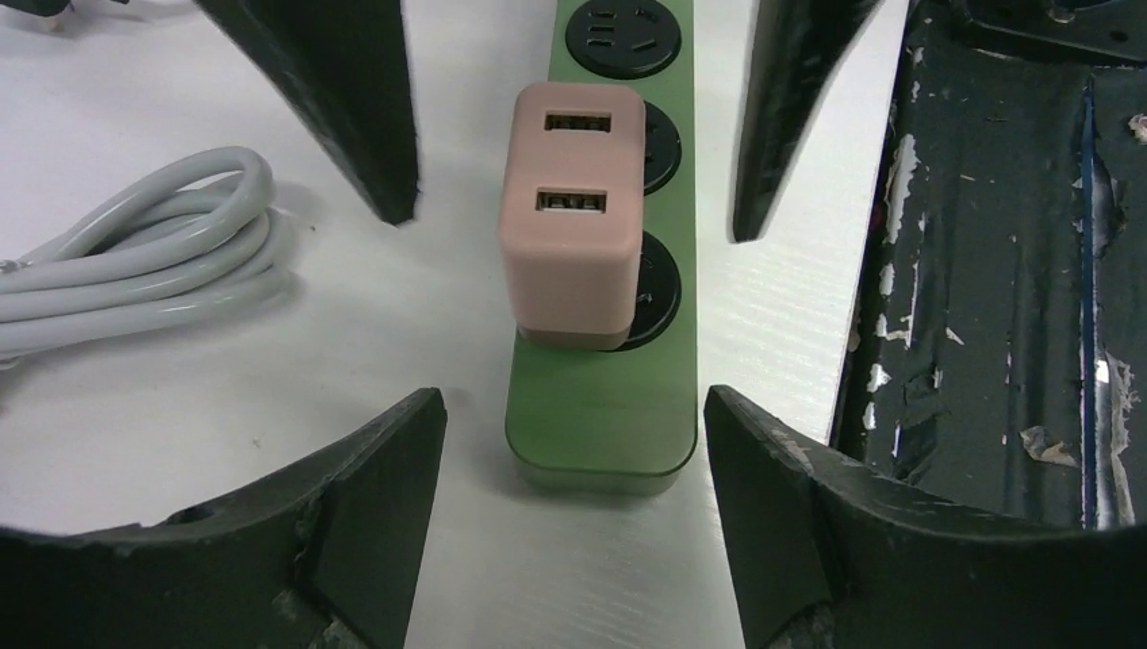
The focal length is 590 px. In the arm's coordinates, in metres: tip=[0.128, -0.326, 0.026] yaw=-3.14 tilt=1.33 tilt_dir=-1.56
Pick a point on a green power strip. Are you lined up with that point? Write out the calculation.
Green power strip: at (603, 404)
Going straight down, the gripper lands at: (574, 399)
Gap right in the image: about 0.007 m
Gap up in the image: about -0.005 m
Image right, in the arm's axes = (cos(yaw), sin(yaw)) = (cos(-3.14), sin(-3.14)) = (-1.000, -0.002)
Image up, in the arm's axes = (-sin(yaw), cos(yaw)) = (0.002, -1.000)
Move = gap right * image right + gap up * image up = 0.007 * (-1.000, -0.002) + (-0.005) * (0.002, -1.000) = (-0.007, 0.005) m
New position = tip + move = (0.128, -0.326) + (-0.007, 0.005) = (0.121, -0.321) m
Distance to move = sqrt((-0.007)^2 + 0.005^2) = 0.009 m
Lined up (within 0.02 m)? 0.009 < 0.02, so yes
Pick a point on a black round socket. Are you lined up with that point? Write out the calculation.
Black round socket: at (622, 33)
Going straight down, the gripper lands at: (574, 399)
Gap right in the image: about 0.015 m
Gap up in the image: about 0.116 m
Image right, in the arm's axes = (cos(yaw), sin(yaw)) = (cos(-3.14), sin(-3.14)) = (-1.000, -0.002)
Image up, in the arm's axes = (-sin(yaw), cos(yaw)) = (0.002, -1.000)
Move = gap right * image right + gap up * image up = 0.015 * (-1.000, -0.002) + 0.116 * (0.002, -1.000) = (-0.015, -0.116) m
New position = tip + move = (0.128, -0.326) + (-0.015, -0.116) = (0.113, -0.442) m
Distance to move = sqrt((-0.015)^2 + (-0.116)^2) = 0.117 m
Lined up (within 0.02 m)? 0.117 >= 0.02, so no
